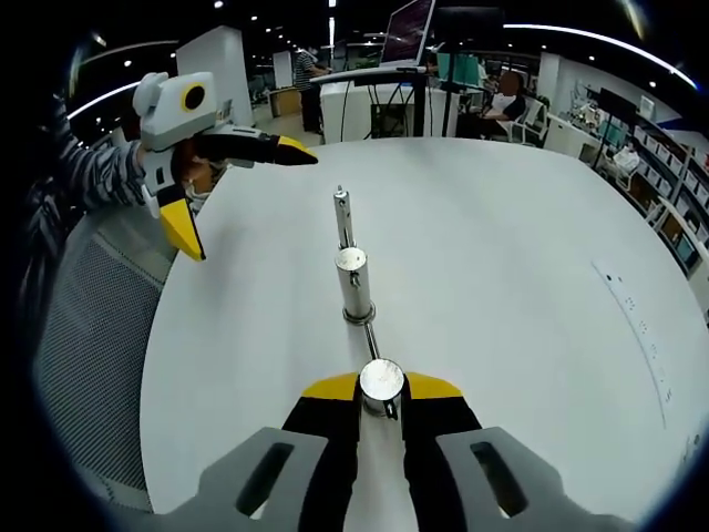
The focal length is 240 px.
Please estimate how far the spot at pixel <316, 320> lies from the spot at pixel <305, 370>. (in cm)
4.4 centimeters
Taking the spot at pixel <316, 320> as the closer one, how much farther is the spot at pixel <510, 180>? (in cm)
16.9 centimeters
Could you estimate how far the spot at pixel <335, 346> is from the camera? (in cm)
17.2 centimeters
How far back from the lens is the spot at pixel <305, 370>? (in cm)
15.9 centimeters
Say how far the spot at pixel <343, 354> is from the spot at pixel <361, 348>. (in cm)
1.4 centimeters
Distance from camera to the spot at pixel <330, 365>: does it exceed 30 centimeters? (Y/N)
N
